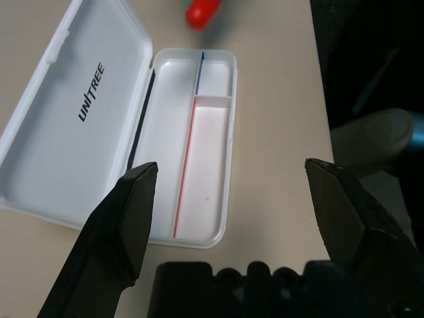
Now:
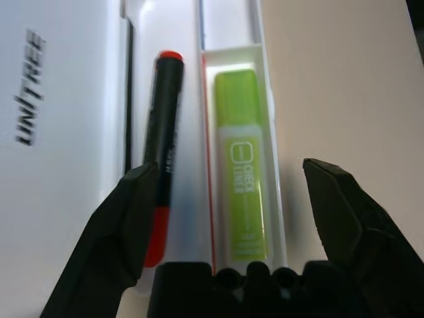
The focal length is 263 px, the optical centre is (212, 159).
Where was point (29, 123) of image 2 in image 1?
[86, 109]
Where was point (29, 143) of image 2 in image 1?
[83, 120]
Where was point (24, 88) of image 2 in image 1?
[89, 91]
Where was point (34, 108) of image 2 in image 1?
[90, 102]
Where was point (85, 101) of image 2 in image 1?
[115, 109]
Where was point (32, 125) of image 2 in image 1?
[87, 111]
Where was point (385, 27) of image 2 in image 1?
[312, 102]
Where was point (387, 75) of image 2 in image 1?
[310, 129]
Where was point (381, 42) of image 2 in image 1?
[309, 110]
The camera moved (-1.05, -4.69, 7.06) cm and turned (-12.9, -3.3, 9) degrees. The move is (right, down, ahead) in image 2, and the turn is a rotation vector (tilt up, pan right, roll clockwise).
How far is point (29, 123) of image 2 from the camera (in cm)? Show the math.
Match in image 1: (86, 109)
Lens distortion: small
Corrected for the turn = (86, 109) rotated by (12.9, 3.3, -9) degrees = (86, 67)
Parallax in x = 86 - 29 = 57 px
Pixels from centre = 86 - 212 = -126 px
Depth = (focal length * move right - pixels from centre * move ahead) / parallax = (263 * (-1.05) - (-126) * 7.06) / 57 = (-276.15 - (-889.56)) / 57 = 613.41 / 57 = 10.8 cm
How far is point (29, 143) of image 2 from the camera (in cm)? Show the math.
Match in image 1: (83, 120)
Lens distortion: small
Corrected for the turn = (83, 120) rotated by (12.9, 3.3, -9) degrees = (86, 79)
Parallax in y = 79 - 143 = -64 px
Pixels from centre = 79 - 159 = -80 px
Depth = (focal length * move down - pixels from centre * move ahead) / parallax = (263 * (-4.69) - (-80) * 7.06) / (-64) = (-1233.47 - (-564.8)) / (-64) = -668.67 / (-64) = 10.4 cm
